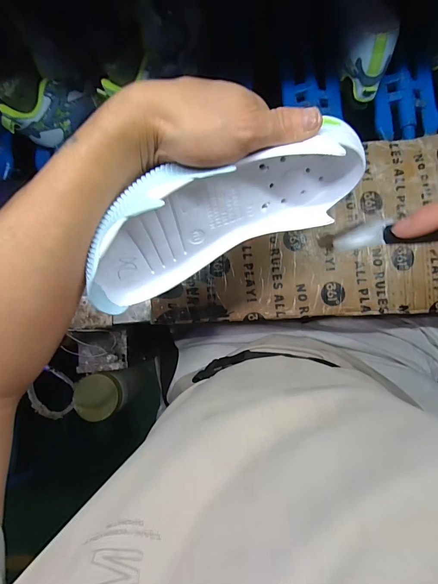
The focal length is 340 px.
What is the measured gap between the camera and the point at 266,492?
7.70 inches

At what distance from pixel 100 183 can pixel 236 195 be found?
0.340 ft

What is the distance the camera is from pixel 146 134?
0.214 meters

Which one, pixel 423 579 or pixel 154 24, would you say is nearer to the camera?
pixel 423 579

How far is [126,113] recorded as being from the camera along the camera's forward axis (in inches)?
8.13

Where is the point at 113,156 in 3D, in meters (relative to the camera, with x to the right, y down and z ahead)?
(-0.066, -0.085, 0.214)

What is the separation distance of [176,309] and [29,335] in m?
0.279

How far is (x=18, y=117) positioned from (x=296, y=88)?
43.1 cm

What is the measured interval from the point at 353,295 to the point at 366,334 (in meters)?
0.113

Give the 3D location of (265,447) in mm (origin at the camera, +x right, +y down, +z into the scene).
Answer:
(32, 106, 233)

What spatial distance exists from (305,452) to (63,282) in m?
0.198

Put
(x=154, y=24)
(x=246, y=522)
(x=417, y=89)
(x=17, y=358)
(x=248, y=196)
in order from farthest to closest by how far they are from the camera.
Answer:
(x=417, y=89)
(x=154, y=24)
(x=248, y=196)
(x=17, y=358)
(x=246, y=522)

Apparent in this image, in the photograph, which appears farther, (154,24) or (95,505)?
(154,24)

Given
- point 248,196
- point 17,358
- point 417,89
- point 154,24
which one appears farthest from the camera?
point 417,89

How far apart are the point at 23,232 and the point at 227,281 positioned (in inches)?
12.50

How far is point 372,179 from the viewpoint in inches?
19.13

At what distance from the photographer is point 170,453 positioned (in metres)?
0.249

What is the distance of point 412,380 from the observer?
48.3 cm

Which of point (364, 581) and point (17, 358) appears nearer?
point (364, 581)

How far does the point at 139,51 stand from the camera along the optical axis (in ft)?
1.550

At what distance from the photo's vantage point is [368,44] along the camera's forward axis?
1.483ft

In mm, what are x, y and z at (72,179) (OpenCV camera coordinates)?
(-91, -69, 211)

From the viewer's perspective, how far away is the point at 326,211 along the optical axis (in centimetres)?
29.6
